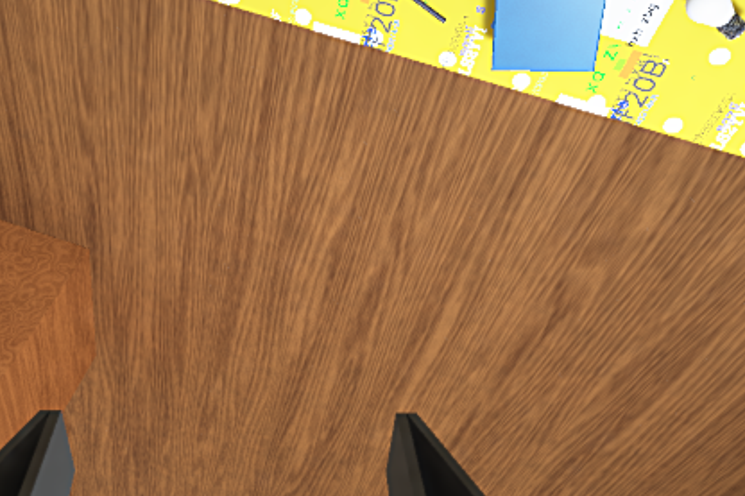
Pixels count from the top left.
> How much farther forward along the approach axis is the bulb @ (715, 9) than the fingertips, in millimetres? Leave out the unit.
326
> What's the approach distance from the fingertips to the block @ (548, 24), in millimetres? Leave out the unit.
340
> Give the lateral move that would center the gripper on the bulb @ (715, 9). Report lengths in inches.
right by 9.7
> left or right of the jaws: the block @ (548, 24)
right
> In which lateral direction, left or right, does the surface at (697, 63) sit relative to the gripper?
right
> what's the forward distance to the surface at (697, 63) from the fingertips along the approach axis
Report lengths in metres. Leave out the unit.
0.350
